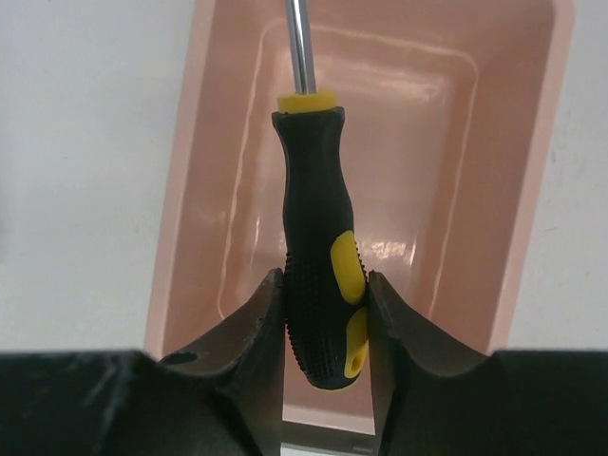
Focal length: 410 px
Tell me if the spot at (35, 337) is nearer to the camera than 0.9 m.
Yes
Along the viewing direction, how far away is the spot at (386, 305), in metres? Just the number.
0.110
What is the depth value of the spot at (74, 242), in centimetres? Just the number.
39.8
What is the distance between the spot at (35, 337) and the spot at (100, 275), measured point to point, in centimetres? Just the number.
8.7
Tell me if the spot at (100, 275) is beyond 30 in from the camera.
No
